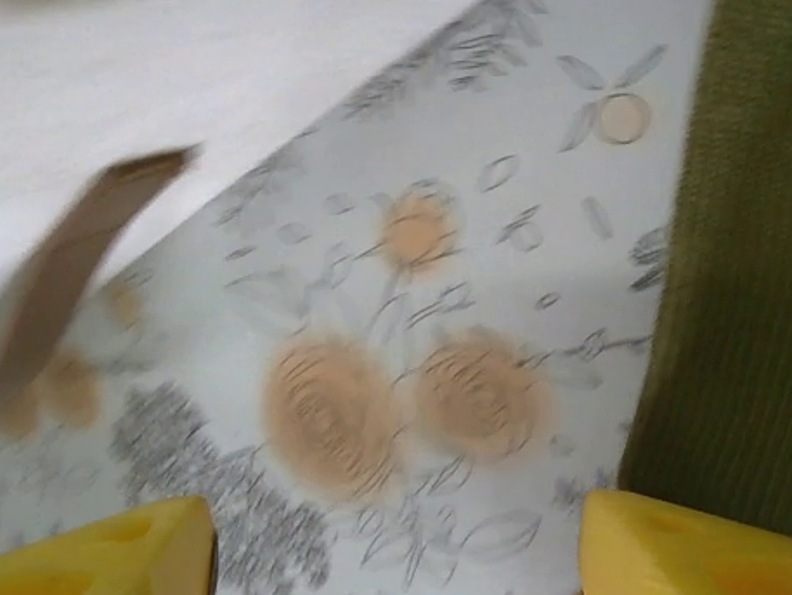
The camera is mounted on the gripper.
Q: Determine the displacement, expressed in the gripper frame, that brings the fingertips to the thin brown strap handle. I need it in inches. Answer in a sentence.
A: Shift 2.6in to the left, 0.6in up and 2.0in forward.
